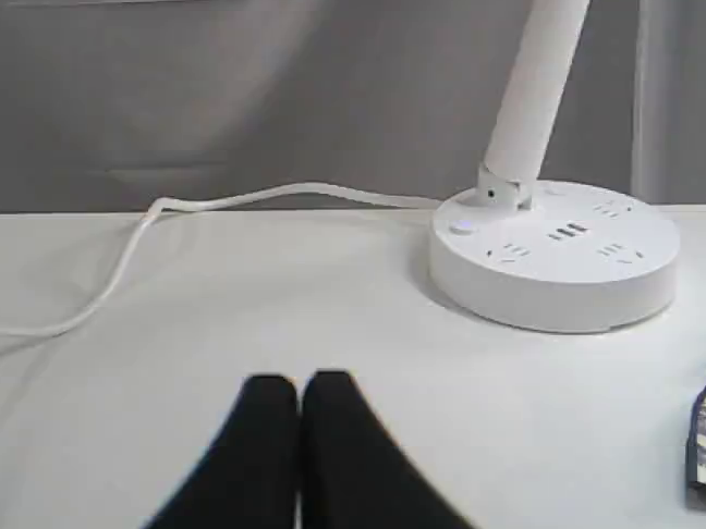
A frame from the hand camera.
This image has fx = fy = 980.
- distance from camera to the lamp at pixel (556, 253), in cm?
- 57.2 cm
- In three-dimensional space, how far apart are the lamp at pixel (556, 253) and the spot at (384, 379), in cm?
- 13.3 cm
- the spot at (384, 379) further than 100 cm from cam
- no
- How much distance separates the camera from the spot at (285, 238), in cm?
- 66.1 cm
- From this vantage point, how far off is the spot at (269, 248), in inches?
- 25.6 in
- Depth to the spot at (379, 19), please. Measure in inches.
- 55.1 in
